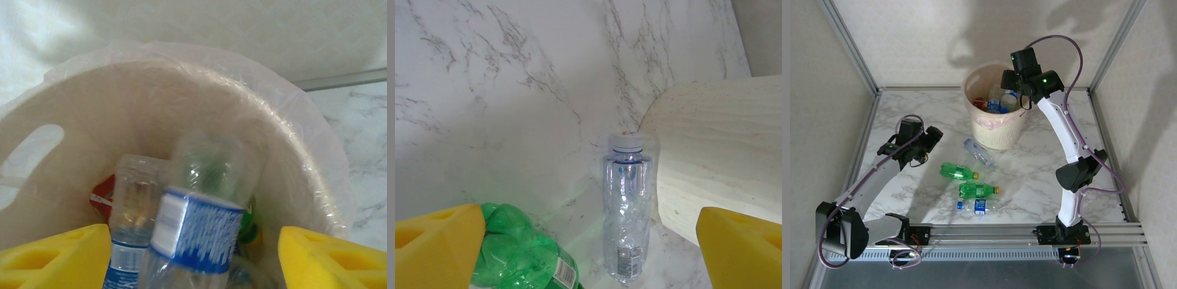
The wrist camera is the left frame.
fingertip-to-blue-label bottle at [196, 235] distance: 2.0 inches
